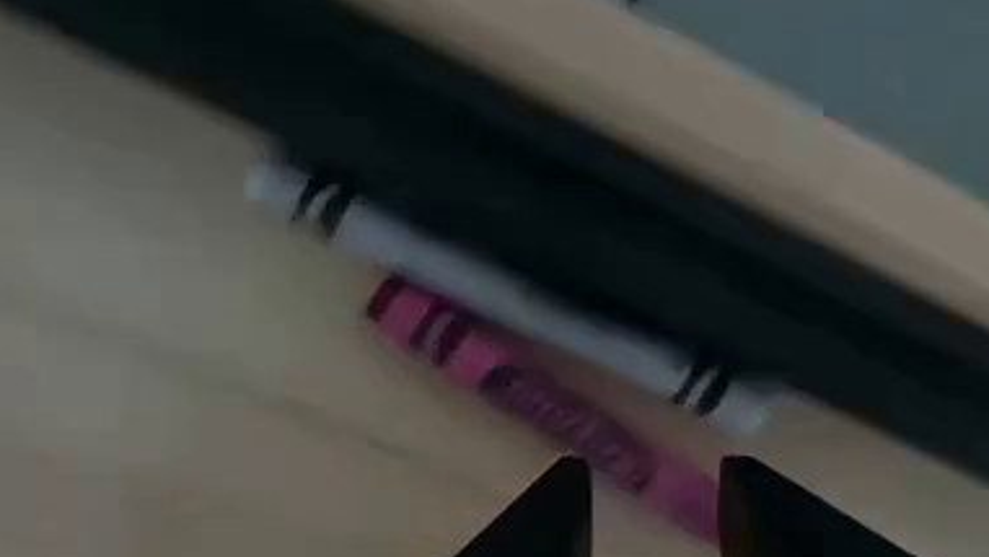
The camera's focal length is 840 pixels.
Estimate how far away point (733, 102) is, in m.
0.13
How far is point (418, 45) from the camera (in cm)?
10.7
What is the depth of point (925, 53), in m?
0.85
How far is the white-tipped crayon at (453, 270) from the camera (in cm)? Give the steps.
Physical size ≈ 8.3 cm
Edge pixels: (249, 175), (765, 416)
Apparent size = √((765 − 249)² + (416 − 175)²) = 570 px
Distance from the camera = focal length × physical size / apparent size = 840 × 8.3 / 570 = 12.2 cm
